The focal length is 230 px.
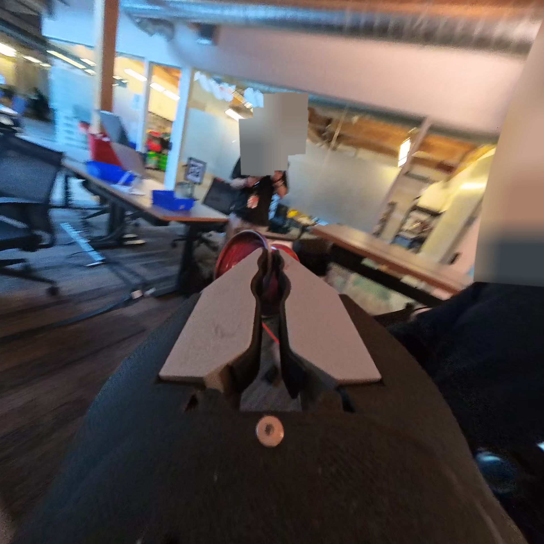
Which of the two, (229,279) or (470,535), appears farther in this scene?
(229,279)

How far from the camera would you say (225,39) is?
342.0cm

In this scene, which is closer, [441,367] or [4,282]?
[441,367]

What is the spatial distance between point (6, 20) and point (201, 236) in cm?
661.1

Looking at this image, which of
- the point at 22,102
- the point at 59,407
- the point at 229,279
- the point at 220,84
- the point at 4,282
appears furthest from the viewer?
the point at 22,102

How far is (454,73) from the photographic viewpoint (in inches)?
91.69

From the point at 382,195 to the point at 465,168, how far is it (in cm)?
302.0

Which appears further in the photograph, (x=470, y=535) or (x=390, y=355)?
(x=390, y=355)

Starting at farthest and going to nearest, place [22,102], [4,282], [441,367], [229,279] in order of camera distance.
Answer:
[22,102] > [4,282] > [441,367] > [229,279]

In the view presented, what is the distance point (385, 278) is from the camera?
1.084 metres

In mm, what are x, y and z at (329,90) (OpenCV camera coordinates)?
(739, -2312, 2912)

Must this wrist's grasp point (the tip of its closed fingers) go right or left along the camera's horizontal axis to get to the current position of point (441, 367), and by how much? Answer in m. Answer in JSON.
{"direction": "right", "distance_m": 0.239}

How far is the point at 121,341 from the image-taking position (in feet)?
4.977

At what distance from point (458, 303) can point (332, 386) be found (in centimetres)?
38.6

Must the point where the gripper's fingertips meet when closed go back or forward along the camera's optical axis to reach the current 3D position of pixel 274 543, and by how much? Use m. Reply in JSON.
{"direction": "back", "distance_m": 0.116}

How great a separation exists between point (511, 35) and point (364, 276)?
2.079 metres

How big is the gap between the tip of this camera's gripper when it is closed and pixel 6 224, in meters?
2.183

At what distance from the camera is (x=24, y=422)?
997 millimetres

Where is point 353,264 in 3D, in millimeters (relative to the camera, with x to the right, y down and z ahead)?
(402, -38, 1127)

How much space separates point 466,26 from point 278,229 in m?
3.044

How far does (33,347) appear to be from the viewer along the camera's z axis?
1287 millimetres

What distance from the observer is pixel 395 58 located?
2.516 m

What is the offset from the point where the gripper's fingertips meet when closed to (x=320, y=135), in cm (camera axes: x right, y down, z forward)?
(86.2, -241.5, 392.1)

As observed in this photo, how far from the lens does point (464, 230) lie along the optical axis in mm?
2639

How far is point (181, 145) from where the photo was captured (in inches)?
168.26

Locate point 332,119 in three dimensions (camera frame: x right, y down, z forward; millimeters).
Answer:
(1057, -2660, 3971)

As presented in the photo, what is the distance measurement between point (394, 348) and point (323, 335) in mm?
22
